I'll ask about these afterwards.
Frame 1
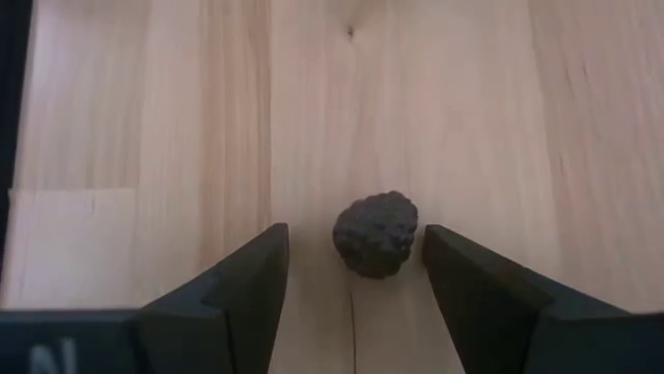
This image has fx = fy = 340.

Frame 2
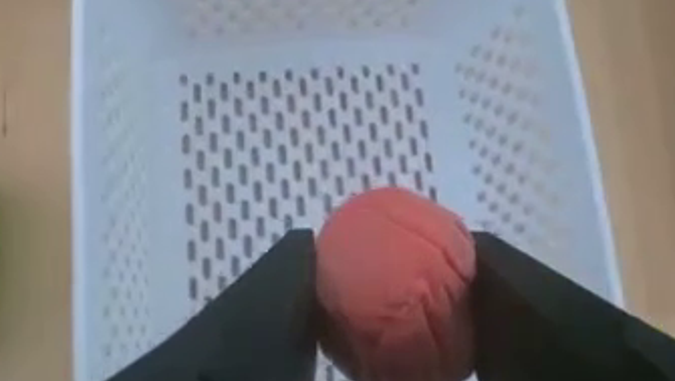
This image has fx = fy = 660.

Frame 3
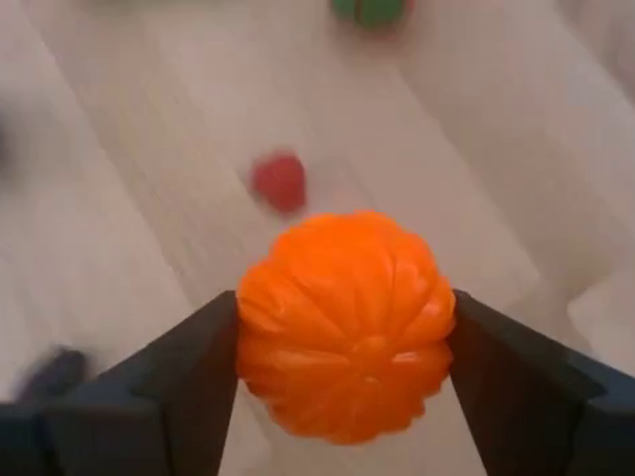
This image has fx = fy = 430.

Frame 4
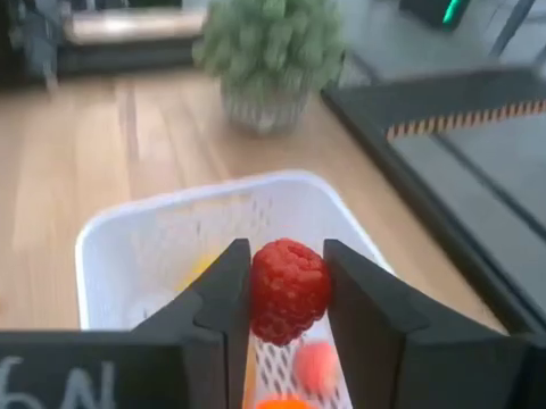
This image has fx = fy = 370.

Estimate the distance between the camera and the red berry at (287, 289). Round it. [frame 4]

The depth is 9cm.

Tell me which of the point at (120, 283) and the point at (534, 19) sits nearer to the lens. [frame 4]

The point at (120, 283) is closer.

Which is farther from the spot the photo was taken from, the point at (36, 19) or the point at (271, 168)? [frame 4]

The point at (36, 19).

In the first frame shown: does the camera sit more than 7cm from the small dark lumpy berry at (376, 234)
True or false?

True.

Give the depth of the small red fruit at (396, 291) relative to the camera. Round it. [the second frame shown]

Somewhere near 10cm.

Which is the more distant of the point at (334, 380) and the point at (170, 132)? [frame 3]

The point at (170, 132).

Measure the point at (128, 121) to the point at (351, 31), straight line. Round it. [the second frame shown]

approx 10cm

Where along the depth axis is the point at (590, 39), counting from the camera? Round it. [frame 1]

11cm or so.

